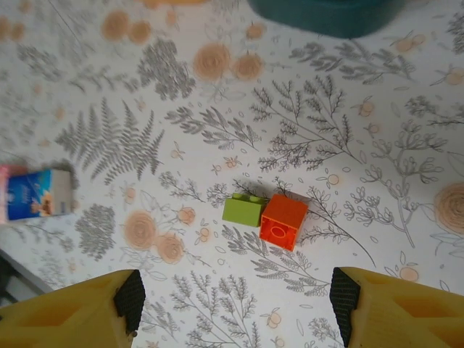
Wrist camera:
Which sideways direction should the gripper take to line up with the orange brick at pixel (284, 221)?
Right
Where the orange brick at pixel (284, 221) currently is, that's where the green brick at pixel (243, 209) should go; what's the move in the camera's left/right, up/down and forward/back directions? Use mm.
Right 32mm, down 8mm, back 11mm
